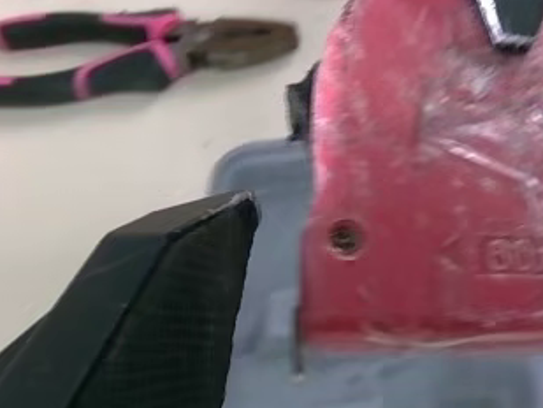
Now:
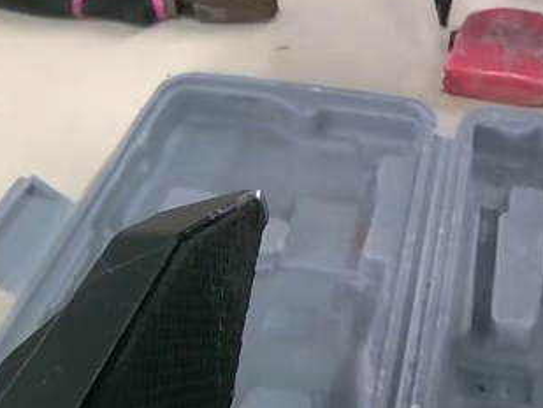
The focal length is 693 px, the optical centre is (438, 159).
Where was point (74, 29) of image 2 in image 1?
[83, 112]
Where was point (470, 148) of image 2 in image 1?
out of view
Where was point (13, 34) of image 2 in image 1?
[18, 136]
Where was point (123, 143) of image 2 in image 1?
hidden
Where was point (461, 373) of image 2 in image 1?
out of view
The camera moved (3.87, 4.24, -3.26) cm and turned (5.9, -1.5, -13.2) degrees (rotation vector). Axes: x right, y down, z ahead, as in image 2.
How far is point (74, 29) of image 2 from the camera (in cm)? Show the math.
In image 1: (83, 112)
Lens distortion: small
Corrected for the turn = (83, 112) rotated by (-5.9, 1.5, 13.2) degrees = (120, 107)
Disparity in y = 107 - 29 = 78 px
Pixels from centre = 107 - 159 = -52 px
Depth = (focal length * move down - pixels from centre * move ahead) / disparity = (693 * 4.24 - (-52) * (-3.26)) / 78 = (2938.32 - 169.52) / 78 = 2768.8 / 78 = 35.5 cm
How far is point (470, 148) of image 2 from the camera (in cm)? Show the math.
In image 1: out of view, so can't triangulate
Depth ≈ 27.5 cm
